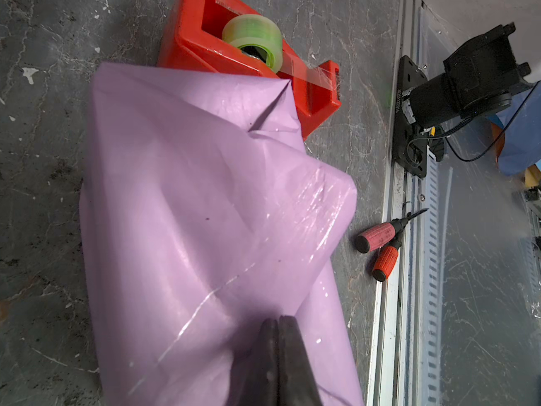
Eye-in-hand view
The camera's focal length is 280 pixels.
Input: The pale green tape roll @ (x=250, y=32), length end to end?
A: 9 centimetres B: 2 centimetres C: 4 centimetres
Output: C: 4 centimetres
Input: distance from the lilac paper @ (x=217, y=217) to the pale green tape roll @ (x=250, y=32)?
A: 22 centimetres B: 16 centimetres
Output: B: 16 centimetres
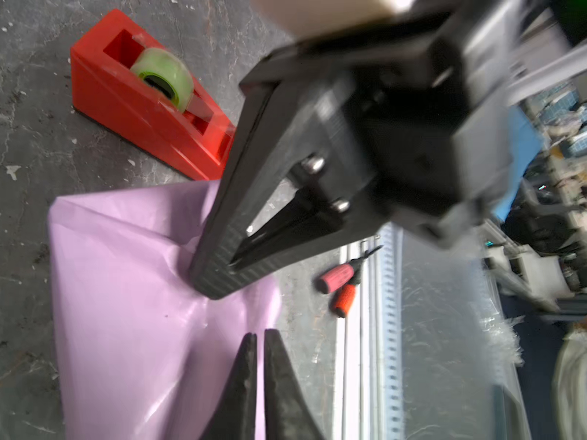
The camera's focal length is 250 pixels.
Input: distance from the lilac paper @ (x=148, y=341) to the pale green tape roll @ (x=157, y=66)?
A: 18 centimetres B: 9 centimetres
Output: A: 18 centimetres
